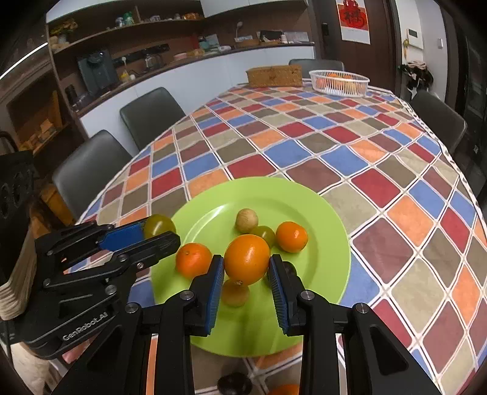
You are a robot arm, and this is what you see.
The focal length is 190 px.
To grasp the smaller orange fruit located at <291, 236>, what opening width is needed? -> The width across the smaller orange fruit located at <291, 236> works out to 34 mm.
Compute the depth of the green fruit located at <158, 224> in camera coordinates. -> The green fruit located at <158, 224> has a depth from the camera of 146 mm.
Work out how far the smaller orange fruit located at <291, 236> is from the green plate located at <246, 331>. -> The estimated distance from the green plate located at <246, 331> to the smaller orange fruit located at <291, 236> is 100 mm.
